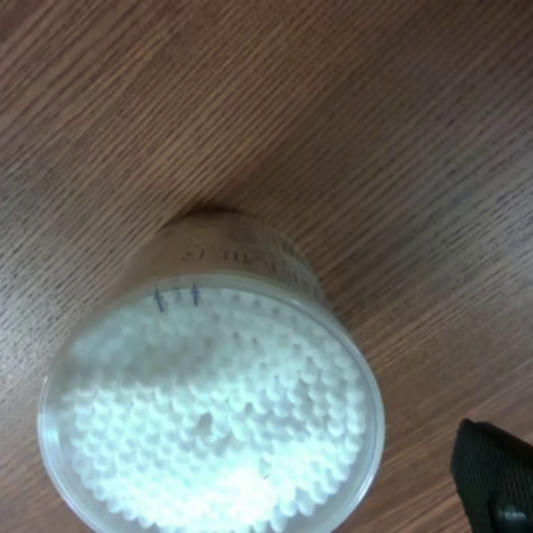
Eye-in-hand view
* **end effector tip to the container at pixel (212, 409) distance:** 20 millimeters.
